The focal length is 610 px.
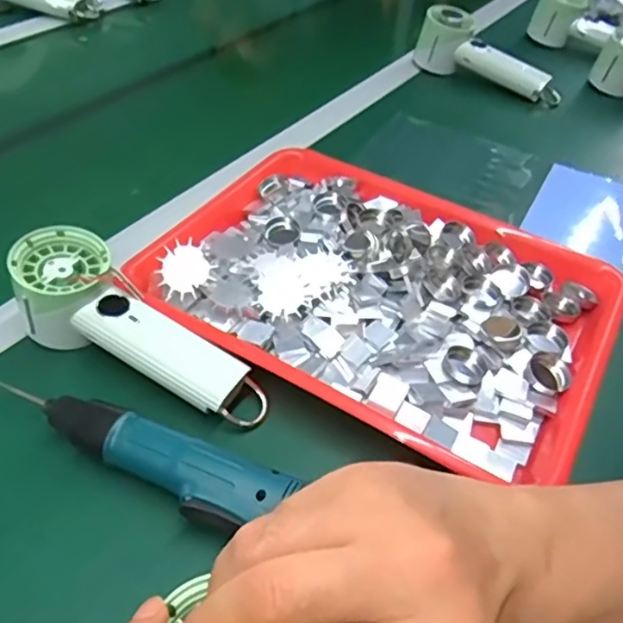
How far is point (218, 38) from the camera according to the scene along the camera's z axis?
1.723 m

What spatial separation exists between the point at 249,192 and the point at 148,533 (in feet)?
1.048

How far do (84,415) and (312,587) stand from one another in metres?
0.225

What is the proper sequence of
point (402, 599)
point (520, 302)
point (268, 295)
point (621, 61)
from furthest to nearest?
point (621, 61), point (520, 302), point (268, 295), point (402, 599)

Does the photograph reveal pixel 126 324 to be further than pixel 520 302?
No

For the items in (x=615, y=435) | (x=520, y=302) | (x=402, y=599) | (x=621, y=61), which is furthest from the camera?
(x=621, y=61)

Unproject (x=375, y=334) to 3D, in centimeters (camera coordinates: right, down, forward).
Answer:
(4.6, 1.7, 44.0)

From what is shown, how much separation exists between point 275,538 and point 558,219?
542 mm

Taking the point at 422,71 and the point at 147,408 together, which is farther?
the point at 422,71

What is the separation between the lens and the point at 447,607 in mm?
184

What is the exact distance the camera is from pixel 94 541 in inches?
13.11

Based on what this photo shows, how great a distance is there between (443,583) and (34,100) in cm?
184.6

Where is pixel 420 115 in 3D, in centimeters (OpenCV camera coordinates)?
(14.3, -25.9, 80.2)

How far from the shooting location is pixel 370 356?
417 millimetres

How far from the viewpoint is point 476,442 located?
0.390 m

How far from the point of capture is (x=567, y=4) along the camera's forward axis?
87.4cm

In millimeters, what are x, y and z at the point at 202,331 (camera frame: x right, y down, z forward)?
(-75, 14, 413)

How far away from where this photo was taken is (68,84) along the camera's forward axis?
1711 mm

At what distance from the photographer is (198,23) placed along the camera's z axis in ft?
5.514

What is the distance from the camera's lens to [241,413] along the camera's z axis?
40.2 cm

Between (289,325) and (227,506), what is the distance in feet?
0.476

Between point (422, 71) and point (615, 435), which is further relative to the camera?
point (422, 71)

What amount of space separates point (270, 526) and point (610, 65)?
0.781 metres
